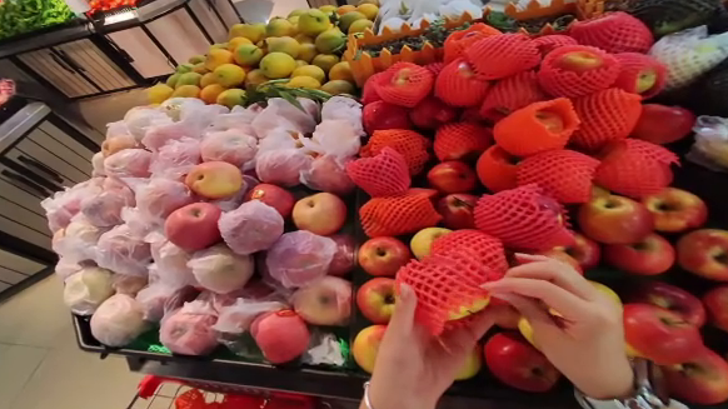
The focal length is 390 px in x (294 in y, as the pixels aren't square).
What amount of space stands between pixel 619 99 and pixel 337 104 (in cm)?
38.2

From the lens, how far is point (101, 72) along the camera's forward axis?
311.4 cm

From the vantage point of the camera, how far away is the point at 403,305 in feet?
1.088

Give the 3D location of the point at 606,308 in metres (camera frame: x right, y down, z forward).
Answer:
(0.160, 0.088, 0.300)

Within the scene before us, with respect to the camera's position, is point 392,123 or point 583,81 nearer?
point 583,81

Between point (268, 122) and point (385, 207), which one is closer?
point (385, 207)

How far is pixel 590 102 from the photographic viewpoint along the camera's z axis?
1.604 feet

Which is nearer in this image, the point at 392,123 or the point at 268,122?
the point at 392,123

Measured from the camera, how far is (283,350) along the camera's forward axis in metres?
0.529

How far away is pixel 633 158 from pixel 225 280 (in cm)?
53.6

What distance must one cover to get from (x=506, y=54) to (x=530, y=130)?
0.153 meters

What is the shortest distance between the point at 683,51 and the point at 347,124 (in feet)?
1.452

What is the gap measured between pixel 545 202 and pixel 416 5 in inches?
28.49

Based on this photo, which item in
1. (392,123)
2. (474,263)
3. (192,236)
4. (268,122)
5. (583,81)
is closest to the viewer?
(474,263)

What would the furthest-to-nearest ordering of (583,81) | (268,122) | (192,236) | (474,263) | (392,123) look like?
(268,122) → (392,123) → (192,236) → (583,81) → (474,263)

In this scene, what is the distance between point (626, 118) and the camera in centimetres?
49.3

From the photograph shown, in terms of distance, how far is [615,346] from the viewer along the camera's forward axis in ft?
0.998

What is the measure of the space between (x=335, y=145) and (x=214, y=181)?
0.203 m

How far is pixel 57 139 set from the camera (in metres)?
1.953

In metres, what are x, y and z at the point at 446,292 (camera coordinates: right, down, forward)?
(0.061, 0.085, 0.328)

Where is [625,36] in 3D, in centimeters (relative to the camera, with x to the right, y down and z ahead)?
(34.6, -30.0, 52.7)

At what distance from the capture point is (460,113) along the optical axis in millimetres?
621

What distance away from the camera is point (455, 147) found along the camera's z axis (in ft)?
1.952
